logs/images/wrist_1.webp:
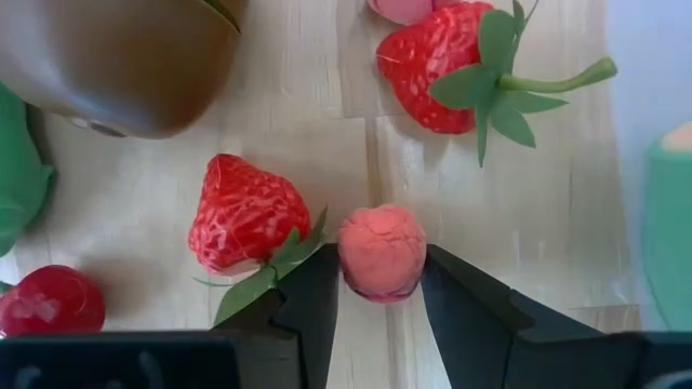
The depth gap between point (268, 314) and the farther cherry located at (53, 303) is 1.3in.
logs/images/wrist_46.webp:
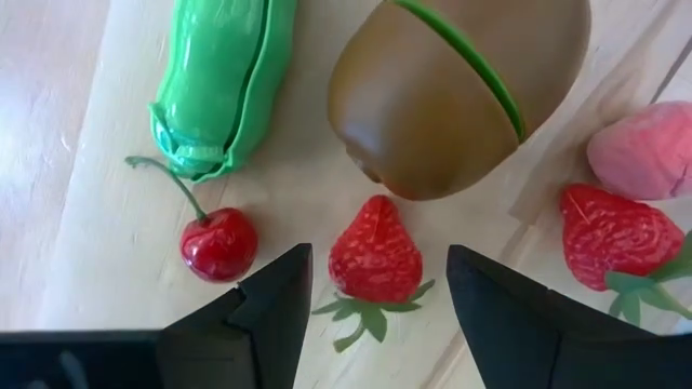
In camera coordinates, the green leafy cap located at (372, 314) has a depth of 5.6in.
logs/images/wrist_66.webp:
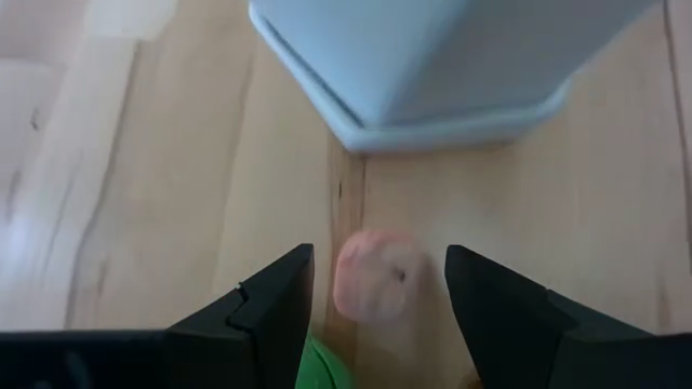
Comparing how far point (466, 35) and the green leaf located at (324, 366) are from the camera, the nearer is point (466, 35).
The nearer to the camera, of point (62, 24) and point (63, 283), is point (63, 283).
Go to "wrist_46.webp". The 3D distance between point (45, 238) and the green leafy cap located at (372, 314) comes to 5.3in.
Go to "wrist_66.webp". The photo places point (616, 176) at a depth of 5.3in.
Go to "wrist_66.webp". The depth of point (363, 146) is 5.1in.
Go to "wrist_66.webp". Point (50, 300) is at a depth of 5.3in.
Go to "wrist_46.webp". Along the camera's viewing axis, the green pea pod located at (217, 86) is 3.8in out.
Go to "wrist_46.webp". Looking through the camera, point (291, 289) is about 3.2in away.
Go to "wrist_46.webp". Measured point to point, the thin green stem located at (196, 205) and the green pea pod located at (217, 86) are 2.0in apart.
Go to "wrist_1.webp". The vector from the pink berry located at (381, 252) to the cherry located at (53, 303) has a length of 3.6in.
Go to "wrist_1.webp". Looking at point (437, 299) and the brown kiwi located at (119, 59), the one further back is point (437, 299).
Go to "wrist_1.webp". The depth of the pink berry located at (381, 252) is 3.7in.
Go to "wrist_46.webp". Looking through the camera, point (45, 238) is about 5.4in away.
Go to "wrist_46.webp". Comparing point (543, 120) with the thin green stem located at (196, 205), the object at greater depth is the thin green stem located at (196, 205).
